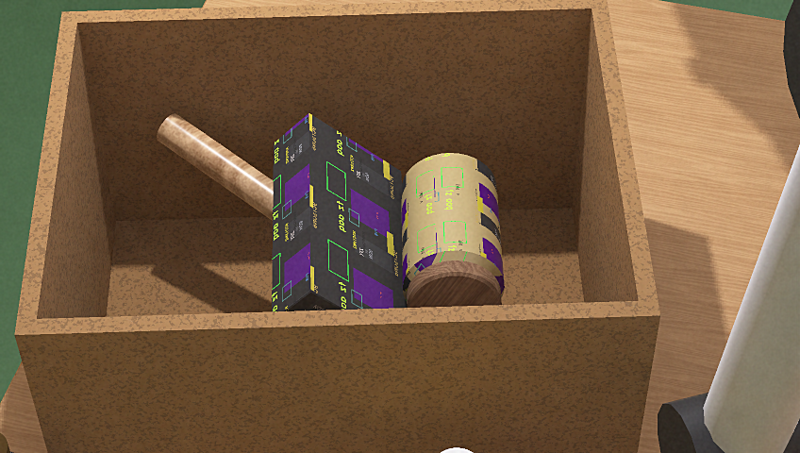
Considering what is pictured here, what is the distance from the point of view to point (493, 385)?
3.674 ft

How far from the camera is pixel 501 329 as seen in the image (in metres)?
1.076

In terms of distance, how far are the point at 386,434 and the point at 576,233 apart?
311 millimetres

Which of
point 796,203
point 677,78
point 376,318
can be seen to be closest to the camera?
point 796,203

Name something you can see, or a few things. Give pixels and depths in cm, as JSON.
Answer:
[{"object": "jar", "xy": [451, 233], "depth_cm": 119.1}]

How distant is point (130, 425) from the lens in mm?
1140

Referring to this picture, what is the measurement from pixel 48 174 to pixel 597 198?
0.394 m

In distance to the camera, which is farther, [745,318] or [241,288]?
[241,288]

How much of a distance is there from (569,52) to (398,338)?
12.60 inches

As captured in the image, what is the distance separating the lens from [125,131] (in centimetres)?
134.1

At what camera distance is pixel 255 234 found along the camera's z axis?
1407 millimetres

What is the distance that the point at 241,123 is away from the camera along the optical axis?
133.8cm

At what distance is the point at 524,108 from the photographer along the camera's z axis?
4.381 ft

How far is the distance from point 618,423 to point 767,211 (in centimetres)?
34.1

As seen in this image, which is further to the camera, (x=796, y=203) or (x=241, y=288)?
(x=241, y=288)

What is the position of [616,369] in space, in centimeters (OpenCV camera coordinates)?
(14.0, 9.2, 111.1)

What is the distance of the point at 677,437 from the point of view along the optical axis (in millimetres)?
1046

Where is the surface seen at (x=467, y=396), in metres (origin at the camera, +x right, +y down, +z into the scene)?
(0.044, 0.111, 1.128)
